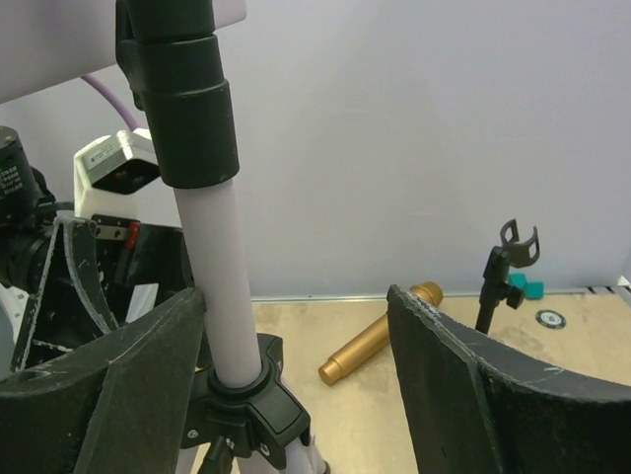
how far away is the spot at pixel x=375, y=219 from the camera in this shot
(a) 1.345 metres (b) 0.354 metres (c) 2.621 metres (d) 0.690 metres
d
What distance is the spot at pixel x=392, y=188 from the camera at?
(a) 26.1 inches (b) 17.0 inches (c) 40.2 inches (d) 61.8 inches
a
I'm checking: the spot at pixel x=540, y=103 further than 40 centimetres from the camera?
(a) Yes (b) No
a
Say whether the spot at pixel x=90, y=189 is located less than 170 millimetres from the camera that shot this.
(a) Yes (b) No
b
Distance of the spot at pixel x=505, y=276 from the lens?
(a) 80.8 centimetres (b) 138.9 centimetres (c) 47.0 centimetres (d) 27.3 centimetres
c
